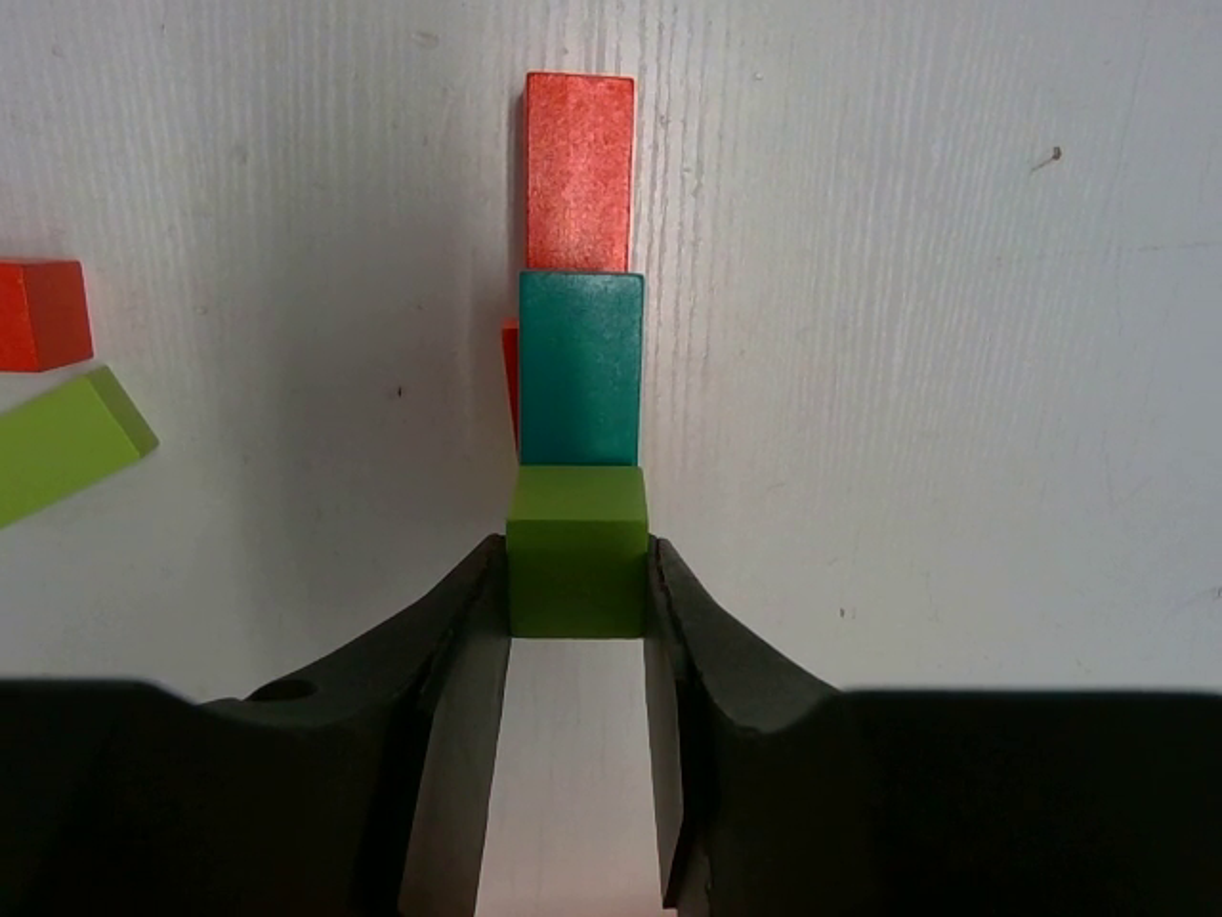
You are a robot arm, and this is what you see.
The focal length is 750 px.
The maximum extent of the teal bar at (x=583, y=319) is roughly 0.04 m.
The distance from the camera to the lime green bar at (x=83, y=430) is 0.19 m.
